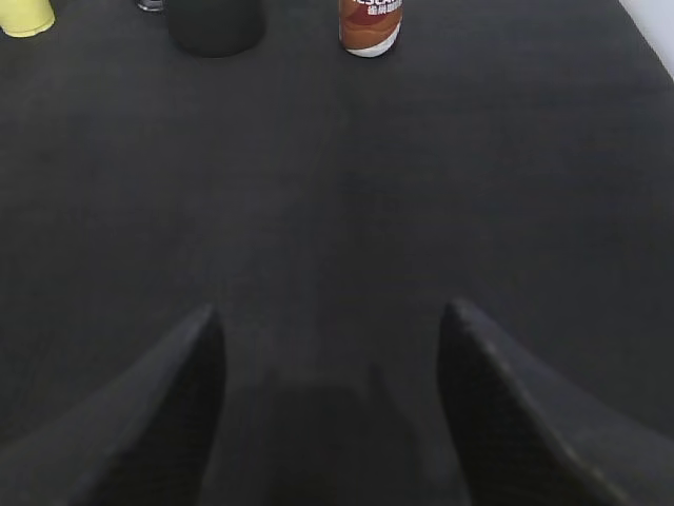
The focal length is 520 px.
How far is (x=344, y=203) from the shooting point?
30.7 centimetres

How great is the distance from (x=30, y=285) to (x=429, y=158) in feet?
0.79

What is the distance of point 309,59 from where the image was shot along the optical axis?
0.40m

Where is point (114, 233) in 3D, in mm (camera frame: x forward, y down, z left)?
(296, 0, 128)

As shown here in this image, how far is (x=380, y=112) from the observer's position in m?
0.36

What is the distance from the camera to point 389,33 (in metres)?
0.39

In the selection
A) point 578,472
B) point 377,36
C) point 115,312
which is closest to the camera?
point 578,472

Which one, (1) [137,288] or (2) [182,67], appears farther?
(2) [182,67]

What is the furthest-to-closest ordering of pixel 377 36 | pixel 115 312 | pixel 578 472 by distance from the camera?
1. pixel 377 36
2. pixel 115 312
3. pixel 578 472

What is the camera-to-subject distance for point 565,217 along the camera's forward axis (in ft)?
0.98

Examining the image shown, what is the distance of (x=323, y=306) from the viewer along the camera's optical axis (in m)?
0.26

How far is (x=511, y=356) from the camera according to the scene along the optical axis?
8.8 cm

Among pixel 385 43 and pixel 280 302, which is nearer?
pixel 280 302

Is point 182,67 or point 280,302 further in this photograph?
point 182,67

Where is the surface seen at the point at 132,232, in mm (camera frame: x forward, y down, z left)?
(296, -1, 118)

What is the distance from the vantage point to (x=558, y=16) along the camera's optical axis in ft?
1.42

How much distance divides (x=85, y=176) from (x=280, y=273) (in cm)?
14.7

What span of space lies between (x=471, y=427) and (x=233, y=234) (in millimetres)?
218

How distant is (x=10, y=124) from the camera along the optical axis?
1.172ft

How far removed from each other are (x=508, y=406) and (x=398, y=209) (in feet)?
0.75

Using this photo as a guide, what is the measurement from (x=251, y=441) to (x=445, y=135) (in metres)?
0.22

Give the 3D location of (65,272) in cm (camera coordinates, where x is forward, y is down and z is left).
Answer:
(28.0, 2.1, 14.7)

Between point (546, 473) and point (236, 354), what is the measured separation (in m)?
0.20
